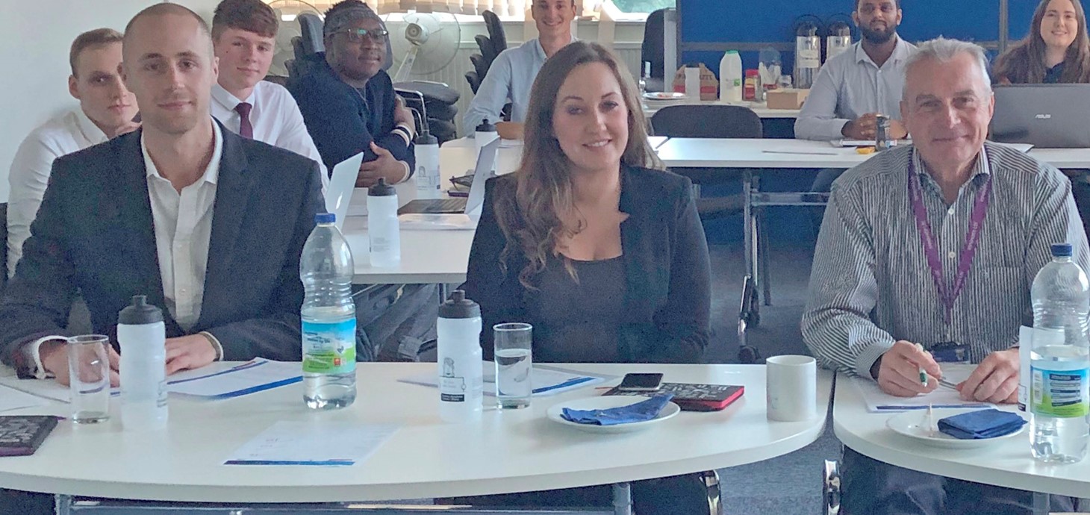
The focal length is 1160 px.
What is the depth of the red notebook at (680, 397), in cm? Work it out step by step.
Opposite edges: (604, 394), (738, 399)
Actual span ≈ 20.2 cm
Span in pixels = √((738 − 604)² + (399 − 394)²) = 134 px
Distance = focal length × actual span / span in pixels = 1160 × 20.2 / 134 = 174.9 cm
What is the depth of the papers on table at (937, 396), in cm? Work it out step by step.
Opposite edges: (852, 379), (971, 372)
Actual span ≈ 18.1 cm
Span in pixels = √((971 − 852)² + (379 − 372)²) = 119 px
Distance = focal length × actual span / span in pixels = 1160 × 18.1 / 119 = 176.4 cm
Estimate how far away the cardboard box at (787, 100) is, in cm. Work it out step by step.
Opposite edges: (765, 98), (805, 99)
Actual span ≈ 20.9 cm
Span in pixels = √((805 − 765)² + (99 − 98)²) = 40 px
Distance = focal length × actual span / span in pixels = 1160 × 20.9 / 40 = 606.1 cm
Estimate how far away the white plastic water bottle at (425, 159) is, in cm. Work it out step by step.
Opposite edges: (427, 128), (427, 198)
Actual span ≈ 22.2 cm
Span in pixels = 198 − 128 = 70 px
Distance = focal length × actual span / span in pixels = 1160 × 22.2 / 70 = 367.9 cm
